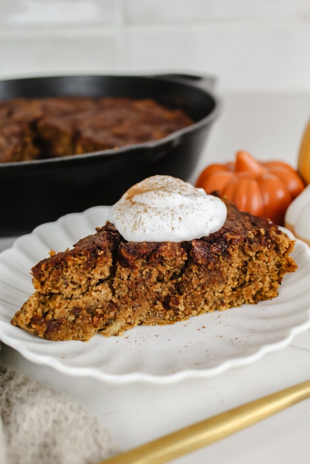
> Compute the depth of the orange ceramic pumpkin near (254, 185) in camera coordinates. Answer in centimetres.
~43.3 cm
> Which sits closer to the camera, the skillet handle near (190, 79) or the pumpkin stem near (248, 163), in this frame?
the pumpkin stem
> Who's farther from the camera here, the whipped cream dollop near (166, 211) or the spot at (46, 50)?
the spot at (46, 50)
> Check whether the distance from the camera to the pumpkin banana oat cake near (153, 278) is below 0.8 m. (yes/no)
yes
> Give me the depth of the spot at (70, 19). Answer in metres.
~0.760 m
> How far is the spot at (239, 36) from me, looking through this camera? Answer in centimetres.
~77.7 cm
